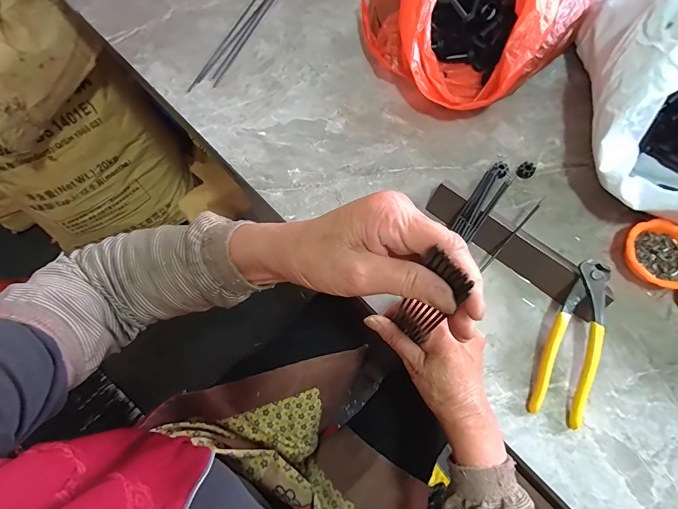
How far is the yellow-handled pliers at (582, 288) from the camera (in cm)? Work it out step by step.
Edges: (610, 270), (567, 423)
Physical span across the view ≈ 15.9 cm
Apparent span = √((610 - 567)² + (423 - 270)²) = 159 px
Focal length ≈ 380 px
Depth = focal length × physical span / apparent span = 380 × 15.9 / 159 = 38.0 cm
